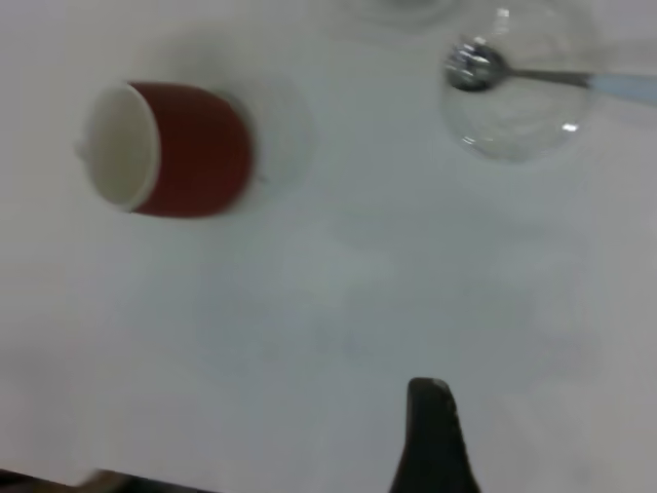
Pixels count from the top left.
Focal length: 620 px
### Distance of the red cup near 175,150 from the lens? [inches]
15.4 in

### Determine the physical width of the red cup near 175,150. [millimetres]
117 mm

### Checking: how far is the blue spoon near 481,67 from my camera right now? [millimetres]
360 mm

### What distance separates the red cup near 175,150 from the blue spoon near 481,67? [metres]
0.190 m

